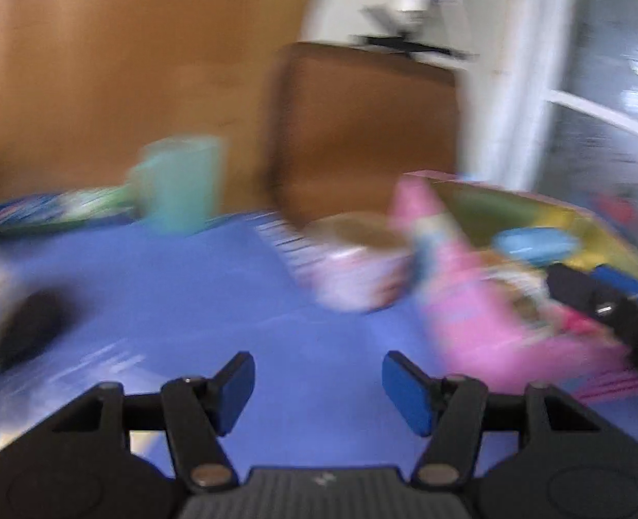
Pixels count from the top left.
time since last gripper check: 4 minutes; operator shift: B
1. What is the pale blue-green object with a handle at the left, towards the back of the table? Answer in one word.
Mug
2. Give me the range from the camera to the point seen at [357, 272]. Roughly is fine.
I'd estimate 31 cm.
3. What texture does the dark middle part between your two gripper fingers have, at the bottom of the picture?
It has fine ridges running across it.
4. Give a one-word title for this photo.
Tabletop
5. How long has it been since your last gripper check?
It has been 4 minutes since my last gripper check.
